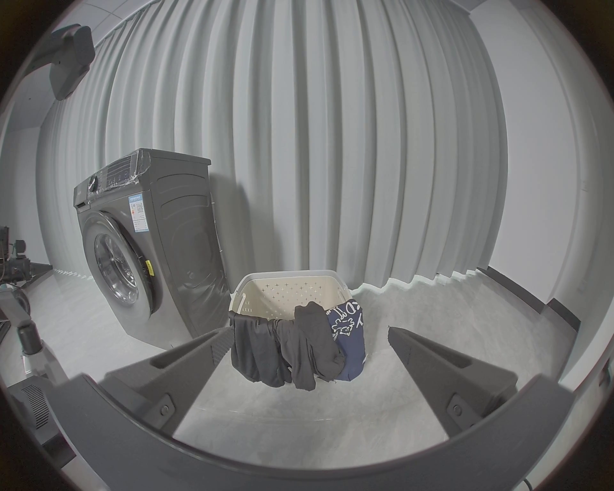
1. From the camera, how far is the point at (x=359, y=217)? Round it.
36 inches
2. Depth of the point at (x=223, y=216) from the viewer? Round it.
35 inches
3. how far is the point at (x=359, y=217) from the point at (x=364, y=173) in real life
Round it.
10 inches
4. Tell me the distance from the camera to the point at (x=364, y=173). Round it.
33 inches
